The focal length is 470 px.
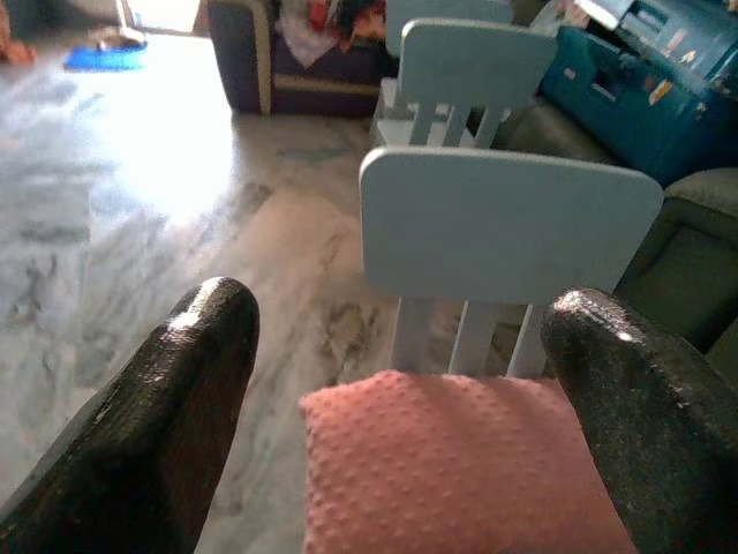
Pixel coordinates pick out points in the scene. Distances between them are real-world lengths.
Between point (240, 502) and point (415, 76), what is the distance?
0.97 metres

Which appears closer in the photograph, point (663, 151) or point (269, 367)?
point (663, 151)

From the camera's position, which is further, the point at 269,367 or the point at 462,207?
the point at 269,367

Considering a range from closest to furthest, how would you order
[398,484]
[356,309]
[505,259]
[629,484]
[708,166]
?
1. [629,484]
2. [398,484]
3. [505,259]
4. [708,166]
5. [356,309]

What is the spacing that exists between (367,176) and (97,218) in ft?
3.90

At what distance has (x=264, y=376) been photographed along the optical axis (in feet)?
3.43

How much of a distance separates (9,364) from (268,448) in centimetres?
59.1

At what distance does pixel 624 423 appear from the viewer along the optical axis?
0.249ft

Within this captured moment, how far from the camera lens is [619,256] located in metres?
0.61

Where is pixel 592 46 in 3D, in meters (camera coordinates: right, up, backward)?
(0.526, 0.552, -1.129)

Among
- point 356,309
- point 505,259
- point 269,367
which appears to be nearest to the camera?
point 505,259

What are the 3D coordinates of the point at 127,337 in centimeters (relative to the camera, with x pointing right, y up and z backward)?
(-57.6, -14.7, -107.5)

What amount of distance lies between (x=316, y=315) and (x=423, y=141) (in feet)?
1.75

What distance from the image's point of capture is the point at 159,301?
1171 millimetres

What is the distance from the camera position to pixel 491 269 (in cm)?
60.0

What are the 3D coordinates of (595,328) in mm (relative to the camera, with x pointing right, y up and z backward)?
(41, -10, -86)

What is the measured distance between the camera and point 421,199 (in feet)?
1.78

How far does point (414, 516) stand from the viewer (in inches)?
19.66

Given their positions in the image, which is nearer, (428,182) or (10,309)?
(428,182)

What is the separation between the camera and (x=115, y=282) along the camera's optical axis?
47.18 inches

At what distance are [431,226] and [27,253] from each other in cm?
120.6

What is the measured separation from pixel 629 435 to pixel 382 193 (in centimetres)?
47.6

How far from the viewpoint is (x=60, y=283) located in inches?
46.10
